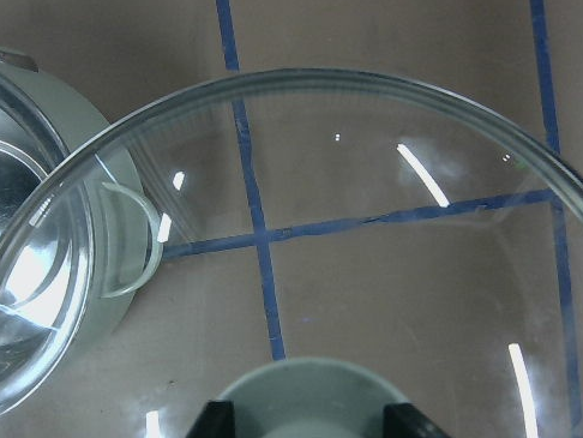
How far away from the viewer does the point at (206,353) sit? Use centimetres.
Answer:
It's about 45.7 cm away.
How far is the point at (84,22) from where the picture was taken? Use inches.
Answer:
Maybe 17.0 in.
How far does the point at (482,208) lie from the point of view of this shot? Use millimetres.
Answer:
442 mm or so.
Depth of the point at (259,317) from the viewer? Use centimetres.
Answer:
45.4 cm or so.
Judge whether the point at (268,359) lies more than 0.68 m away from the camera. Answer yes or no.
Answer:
no
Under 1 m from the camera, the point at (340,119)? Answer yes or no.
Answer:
yes
